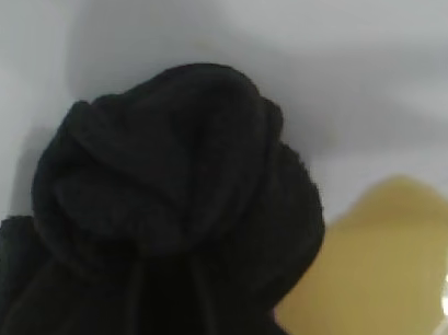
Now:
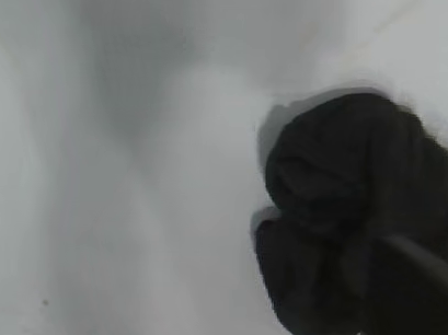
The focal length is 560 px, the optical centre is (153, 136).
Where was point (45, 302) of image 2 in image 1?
out of view
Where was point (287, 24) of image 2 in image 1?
out of view
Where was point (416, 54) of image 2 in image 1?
out of view
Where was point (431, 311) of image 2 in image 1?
on the gripper
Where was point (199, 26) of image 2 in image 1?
out of view
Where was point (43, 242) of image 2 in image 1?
out of view
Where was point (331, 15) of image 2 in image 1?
out of view
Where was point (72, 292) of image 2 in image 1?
out of view
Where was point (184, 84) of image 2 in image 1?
out of view
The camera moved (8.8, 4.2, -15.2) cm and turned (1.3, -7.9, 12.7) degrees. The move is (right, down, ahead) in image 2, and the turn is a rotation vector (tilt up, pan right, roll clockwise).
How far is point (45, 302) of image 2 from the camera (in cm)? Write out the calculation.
Match in image 1: out of view, so can't triangulate
Depth: about 33.3 cm
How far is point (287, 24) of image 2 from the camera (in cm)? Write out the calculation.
Match in image 1: out of view, so can't triangulate
Depth: about 24.6 cm
